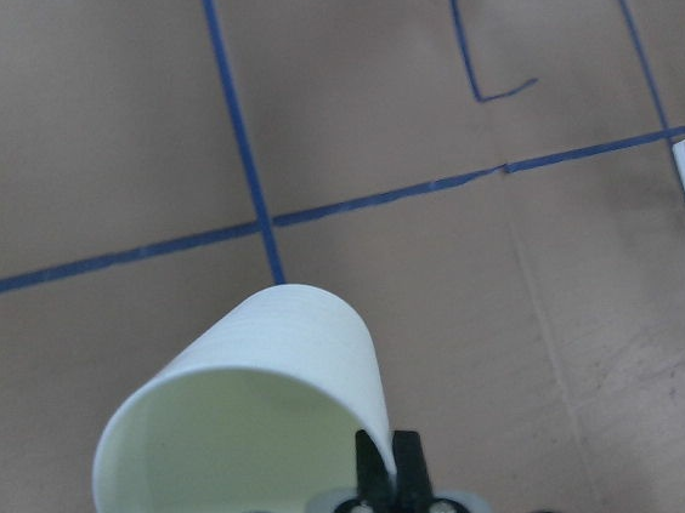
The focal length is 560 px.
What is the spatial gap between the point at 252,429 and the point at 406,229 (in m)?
0.33

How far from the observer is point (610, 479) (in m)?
0.53

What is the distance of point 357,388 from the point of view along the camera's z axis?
161 millimetres

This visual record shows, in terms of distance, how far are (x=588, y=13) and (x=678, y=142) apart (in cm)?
18.4

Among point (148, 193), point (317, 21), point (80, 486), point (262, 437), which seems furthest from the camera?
point (317, 21)

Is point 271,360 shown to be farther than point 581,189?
No

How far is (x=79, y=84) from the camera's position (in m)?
0.45

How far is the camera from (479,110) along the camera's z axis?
0.57 meters

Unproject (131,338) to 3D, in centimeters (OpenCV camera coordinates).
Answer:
(-15.9, 6.2, 42.7)

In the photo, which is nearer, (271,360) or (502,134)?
(271,360)

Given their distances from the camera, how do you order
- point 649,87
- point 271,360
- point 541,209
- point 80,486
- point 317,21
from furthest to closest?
point 649,87 → point 541,209 → point 317,21 → point 80,486 → point 271,360

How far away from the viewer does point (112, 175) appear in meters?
0.45

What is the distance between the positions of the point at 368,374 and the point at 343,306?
4.8 cm

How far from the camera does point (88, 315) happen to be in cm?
42.1

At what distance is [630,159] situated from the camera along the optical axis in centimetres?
62.8

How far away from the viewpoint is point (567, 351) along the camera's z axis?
549mm

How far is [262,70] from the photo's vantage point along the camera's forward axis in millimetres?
507

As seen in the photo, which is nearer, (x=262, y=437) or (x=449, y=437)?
(x=262, y=437)

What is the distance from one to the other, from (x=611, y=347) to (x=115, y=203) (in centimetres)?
48.6

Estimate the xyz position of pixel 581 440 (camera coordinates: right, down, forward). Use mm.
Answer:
(228, 176, 532)

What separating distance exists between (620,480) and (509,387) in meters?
0.15

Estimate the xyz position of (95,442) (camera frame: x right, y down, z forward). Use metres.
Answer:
(-0.177, 0.134, 0.405)

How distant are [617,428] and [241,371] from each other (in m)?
0.47
